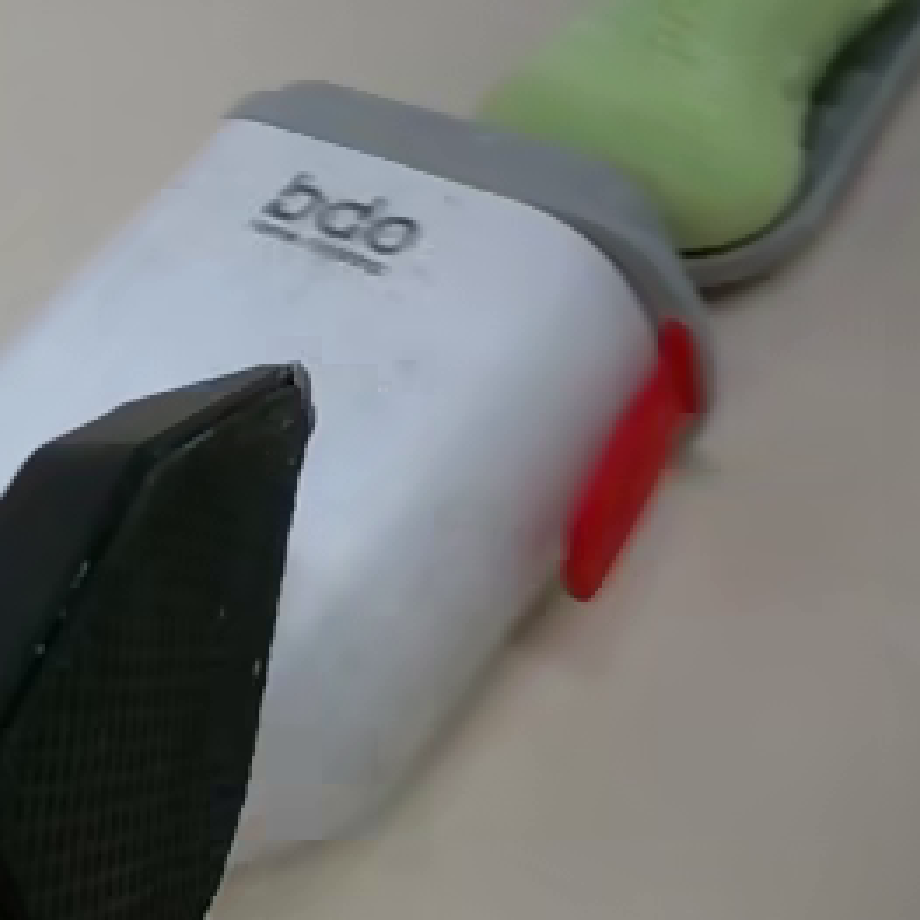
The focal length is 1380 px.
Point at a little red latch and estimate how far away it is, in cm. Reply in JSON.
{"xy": [662, 407], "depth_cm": 16.0}
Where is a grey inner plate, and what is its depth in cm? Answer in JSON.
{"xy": [862, 89], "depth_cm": 21.9}
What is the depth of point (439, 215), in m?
0.156
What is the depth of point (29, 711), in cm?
6.1
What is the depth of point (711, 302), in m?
0.201
